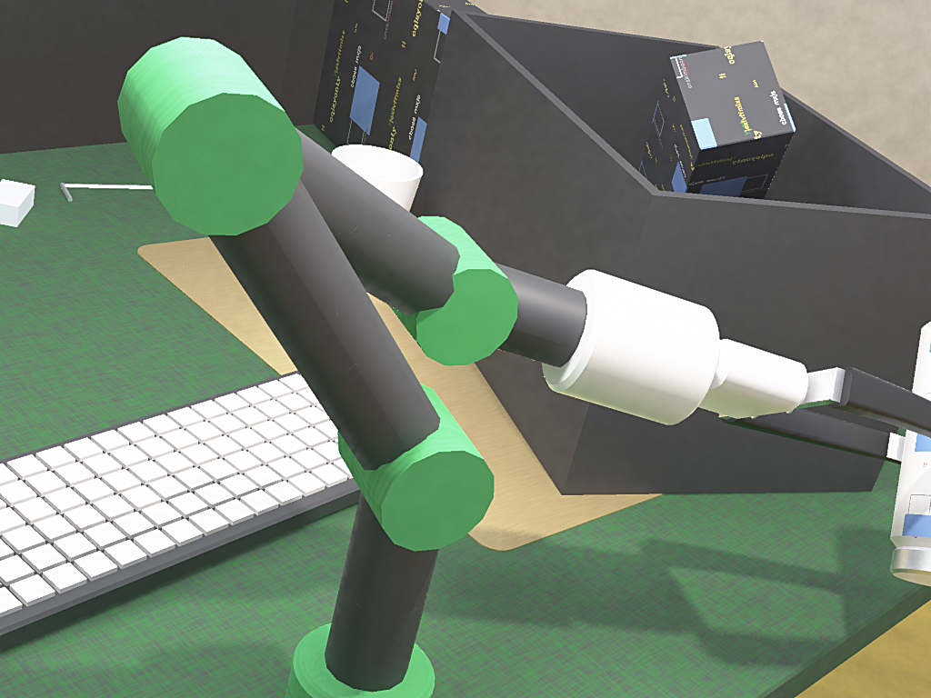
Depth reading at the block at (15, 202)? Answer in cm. 108.8
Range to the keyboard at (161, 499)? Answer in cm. 78.5
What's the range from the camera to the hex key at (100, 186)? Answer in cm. 119.0
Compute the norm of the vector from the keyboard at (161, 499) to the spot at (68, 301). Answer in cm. 27.4
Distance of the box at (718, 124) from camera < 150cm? yes
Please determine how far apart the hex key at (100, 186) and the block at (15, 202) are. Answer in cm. 11.2
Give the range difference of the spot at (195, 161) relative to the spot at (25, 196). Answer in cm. -63.3
